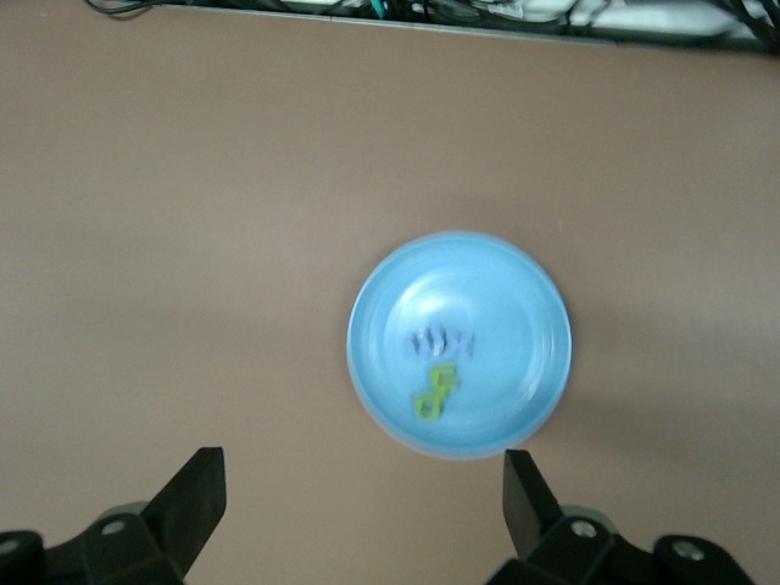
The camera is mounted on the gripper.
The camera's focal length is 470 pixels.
- From the tips of the fingers, how far is it to the blue plate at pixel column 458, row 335? Roughly is fine.
- Approx. 288 mm
